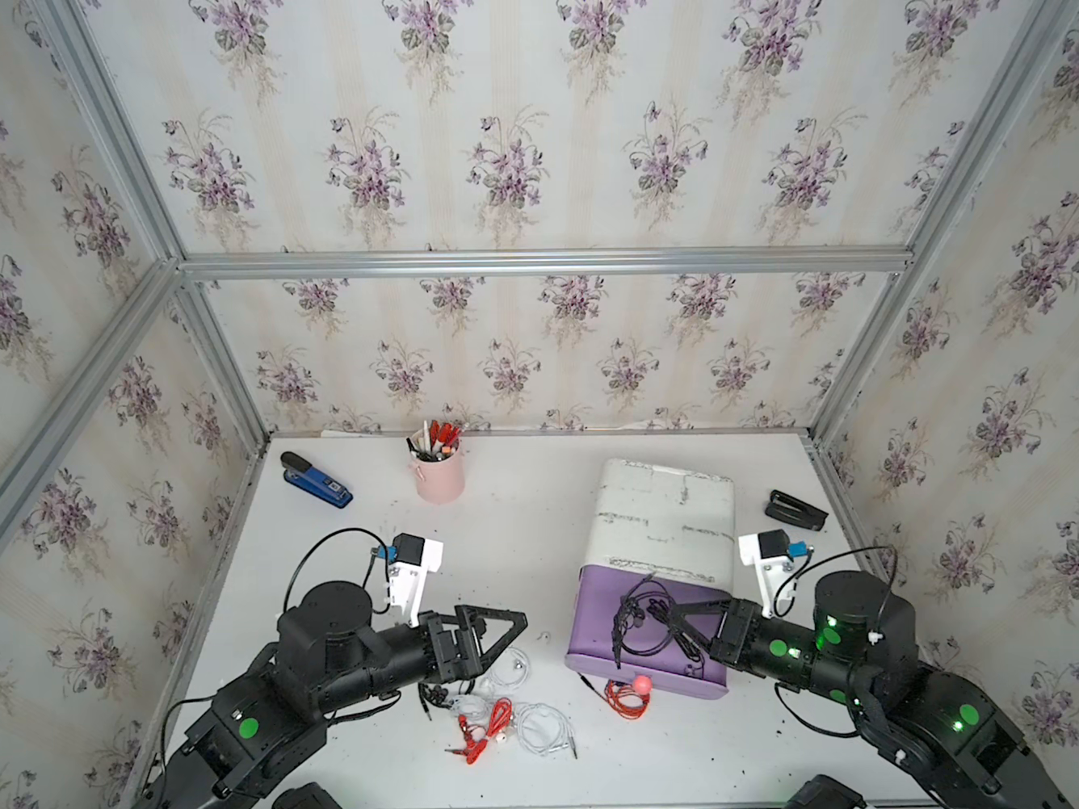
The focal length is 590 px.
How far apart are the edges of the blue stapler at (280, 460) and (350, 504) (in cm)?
16.6
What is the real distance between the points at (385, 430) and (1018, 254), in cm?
108.7
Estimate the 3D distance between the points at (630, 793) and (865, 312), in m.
0.904
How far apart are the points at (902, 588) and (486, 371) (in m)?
0.854
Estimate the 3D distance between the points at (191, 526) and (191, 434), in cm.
16.2
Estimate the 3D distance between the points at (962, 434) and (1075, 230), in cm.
29.3
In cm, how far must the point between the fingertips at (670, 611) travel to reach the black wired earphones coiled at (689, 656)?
15.2
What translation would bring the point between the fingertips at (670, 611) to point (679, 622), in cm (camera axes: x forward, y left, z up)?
-1.7, -0.5, -0.9
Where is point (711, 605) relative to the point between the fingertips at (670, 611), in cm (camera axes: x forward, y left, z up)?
-3.8, -3.2, 1.5
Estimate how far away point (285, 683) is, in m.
0.500
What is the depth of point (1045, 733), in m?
0.764
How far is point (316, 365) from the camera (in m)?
1.137
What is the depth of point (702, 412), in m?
1.243
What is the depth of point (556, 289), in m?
1.039
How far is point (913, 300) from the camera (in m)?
0.997
